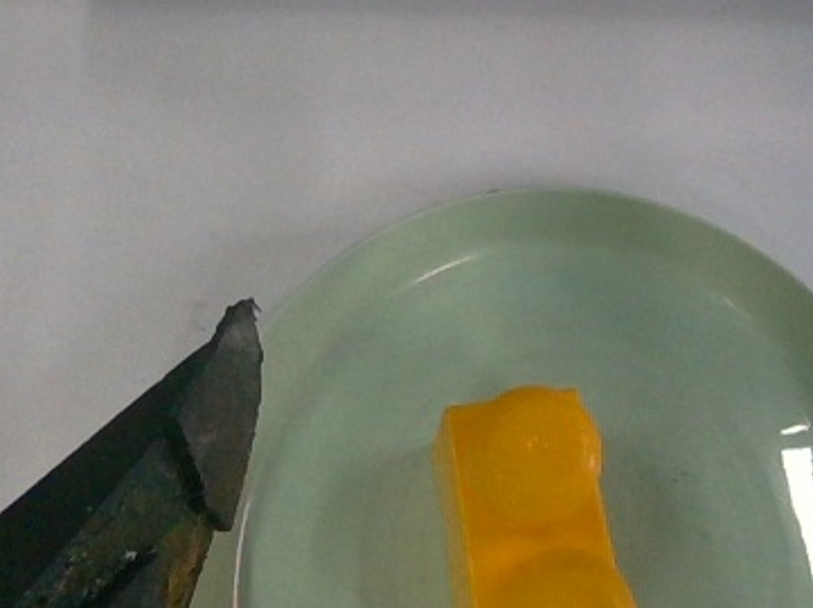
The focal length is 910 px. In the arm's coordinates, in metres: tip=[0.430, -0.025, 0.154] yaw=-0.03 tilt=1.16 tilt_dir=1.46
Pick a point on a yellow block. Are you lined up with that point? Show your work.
Yellow block: pixel (543, 552)
Going straight down, the gripper lands at: (524, 557)
Error right in the image ≈ 0.004 m
Error up in the image ≈ 0.001 m
Image right, in the arm's axes = (cos(yaw), sin(yaw)) = (cos(-0.03), sin(-0.03)) = (1.000, -0.030)
Image up, in the arm's axes = (-sin(yaw), cos(yaw)) = (0.030, 1.000)
Move = error right × image right + error up × image up = 0.004 × (1.000, -0.030) + 0.001 × (0.030, 1.000) = (0.004, 0.001) m
Target = tip + move = (0.430, -0.025) + (0.004, 0.001) = (0.434, -0.024) m
Distance to move = √(0.004² + 0.001²) = 0.004 m
Lined up (within 0.02 m)? 0.004 < 0.02, so yes
